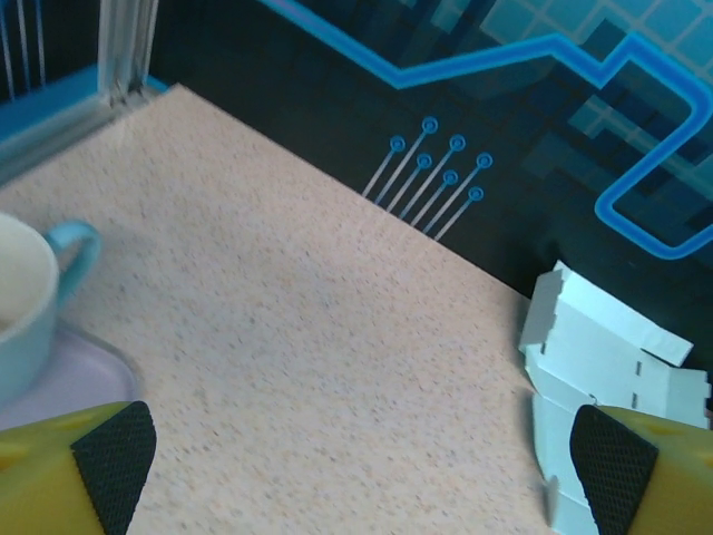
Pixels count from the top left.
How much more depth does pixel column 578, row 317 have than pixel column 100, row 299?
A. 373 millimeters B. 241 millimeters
B. 241 millimeters
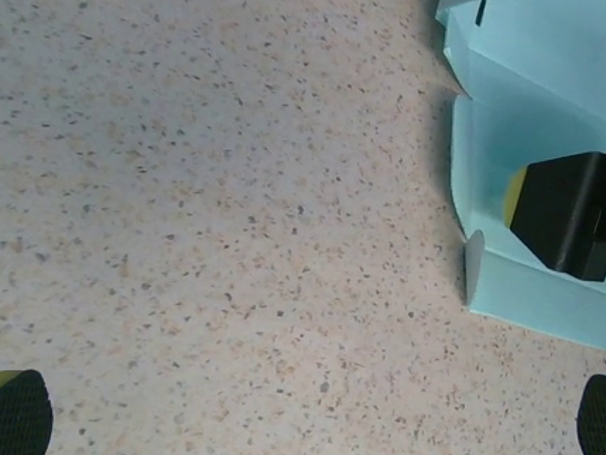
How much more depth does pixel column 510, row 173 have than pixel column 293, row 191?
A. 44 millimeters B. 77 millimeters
B. 77 millimeters
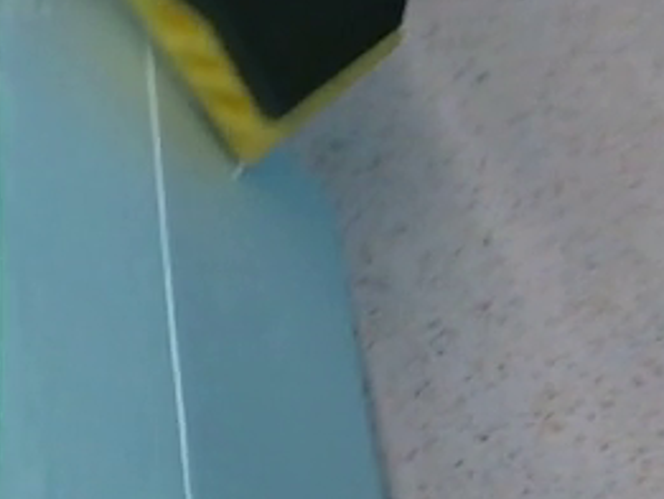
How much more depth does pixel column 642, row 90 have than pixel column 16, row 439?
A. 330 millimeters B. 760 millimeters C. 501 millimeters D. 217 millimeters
A. 330 millimeters
